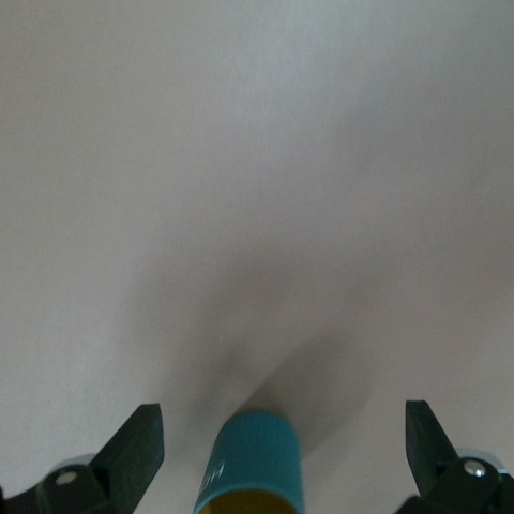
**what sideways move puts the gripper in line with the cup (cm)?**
left: 2.8

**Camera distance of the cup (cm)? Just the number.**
27.7

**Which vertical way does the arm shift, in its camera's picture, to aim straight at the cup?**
down

